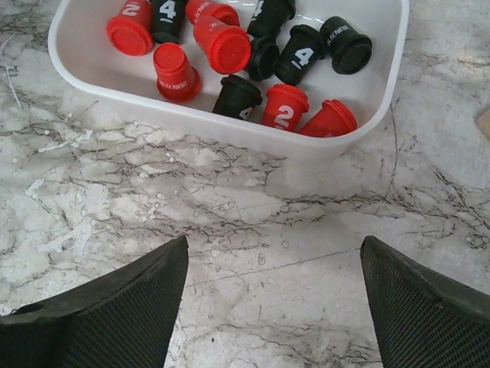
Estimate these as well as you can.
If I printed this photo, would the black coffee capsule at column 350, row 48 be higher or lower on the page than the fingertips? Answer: higher
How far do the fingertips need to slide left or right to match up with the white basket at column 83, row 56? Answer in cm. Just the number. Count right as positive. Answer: -14.9
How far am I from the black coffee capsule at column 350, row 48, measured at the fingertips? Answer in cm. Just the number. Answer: 19.9
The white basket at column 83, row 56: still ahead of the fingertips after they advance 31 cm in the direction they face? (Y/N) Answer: N
